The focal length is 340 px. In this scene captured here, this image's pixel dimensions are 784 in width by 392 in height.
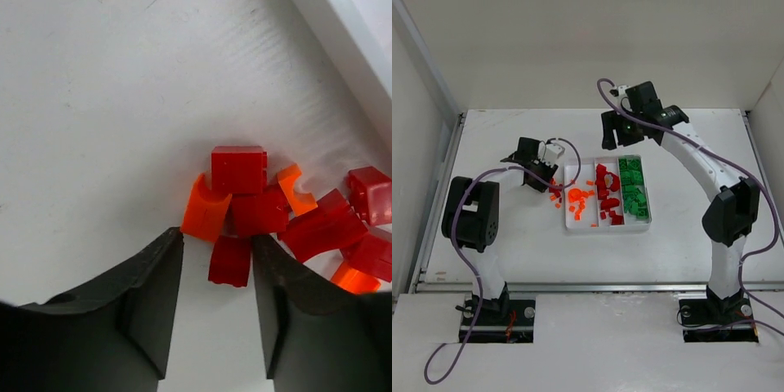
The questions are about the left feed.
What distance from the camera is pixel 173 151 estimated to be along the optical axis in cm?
14.5

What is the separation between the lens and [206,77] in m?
0.13

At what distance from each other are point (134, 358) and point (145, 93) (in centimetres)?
9.9

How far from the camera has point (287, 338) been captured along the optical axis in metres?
0.06

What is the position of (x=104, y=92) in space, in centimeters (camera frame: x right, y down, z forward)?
(-3.7, -4.3, 14.4)

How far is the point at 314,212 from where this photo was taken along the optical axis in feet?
0.44

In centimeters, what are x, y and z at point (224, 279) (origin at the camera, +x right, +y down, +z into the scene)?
(1.2, 3.4, 13.9)

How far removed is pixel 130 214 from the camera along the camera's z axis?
15.8cm

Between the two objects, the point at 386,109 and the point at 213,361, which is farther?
the point at 213,361

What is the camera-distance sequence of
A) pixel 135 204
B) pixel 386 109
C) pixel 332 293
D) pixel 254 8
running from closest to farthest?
pixel 332 293 < pixel 386 109 < pixel 254 8 < pixel 135 204

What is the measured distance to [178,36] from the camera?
13.1cm

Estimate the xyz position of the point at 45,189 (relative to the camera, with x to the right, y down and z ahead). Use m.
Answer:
(-0.069, -0.003, 0.162)

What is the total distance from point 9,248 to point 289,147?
145 millimetres

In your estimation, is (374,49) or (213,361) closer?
(374,49)

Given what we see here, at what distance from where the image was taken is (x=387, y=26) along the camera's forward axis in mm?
111

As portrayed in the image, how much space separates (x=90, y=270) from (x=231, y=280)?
2.90 inches

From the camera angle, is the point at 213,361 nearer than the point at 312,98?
No

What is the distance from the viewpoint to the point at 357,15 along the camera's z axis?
81mm

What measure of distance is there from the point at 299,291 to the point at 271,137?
0.07 meters

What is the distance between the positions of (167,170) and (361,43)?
90 mm

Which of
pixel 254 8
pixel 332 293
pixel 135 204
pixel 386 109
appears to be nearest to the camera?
pixel 332 293

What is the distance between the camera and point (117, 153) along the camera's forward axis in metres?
0.15

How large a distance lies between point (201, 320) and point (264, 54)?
12.5 cm
